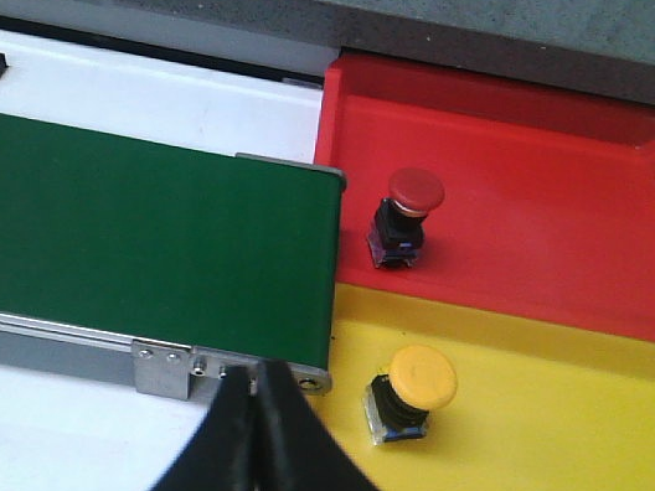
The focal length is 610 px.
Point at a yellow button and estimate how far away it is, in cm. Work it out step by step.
Pixel: (409, 393)
Endpoints: (388, 378), (457, 378)
Apparent size = 457 − 388 = 69 px
True size ≈ 3.8 cm
Distance from the camera = focal length × true size / apparent size = 610 × 3.8 / 69 = 33.6 cm
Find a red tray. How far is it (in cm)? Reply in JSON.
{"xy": [531, 135], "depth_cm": 56.8}
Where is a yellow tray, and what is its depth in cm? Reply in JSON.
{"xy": [556, 470], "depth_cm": 38.6}
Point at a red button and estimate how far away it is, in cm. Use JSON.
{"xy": [407, 216], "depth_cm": 41.6}
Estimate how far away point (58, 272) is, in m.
0.356
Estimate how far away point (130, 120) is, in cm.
52.9
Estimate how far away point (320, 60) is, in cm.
56.3
